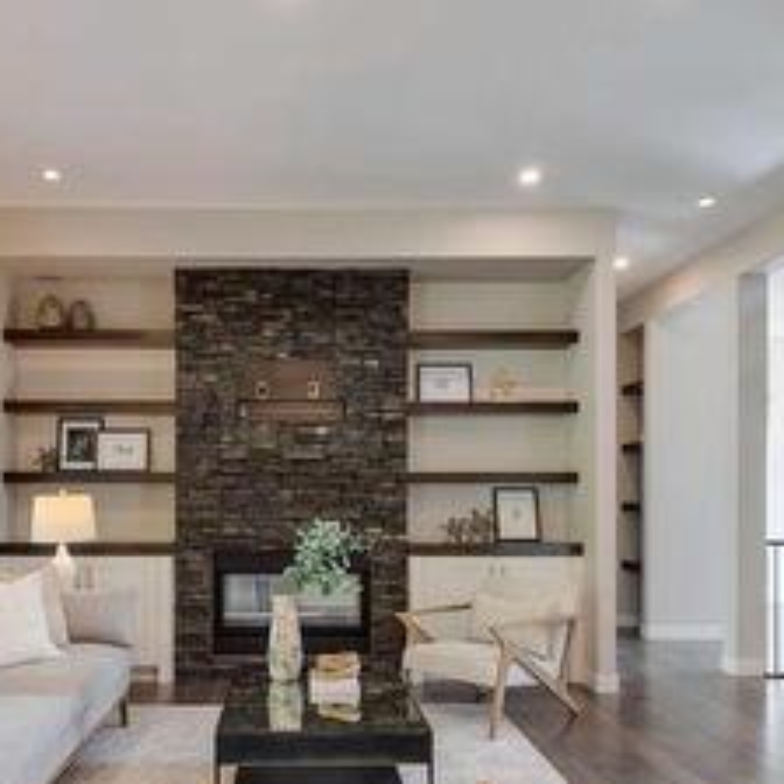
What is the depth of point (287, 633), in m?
3.678
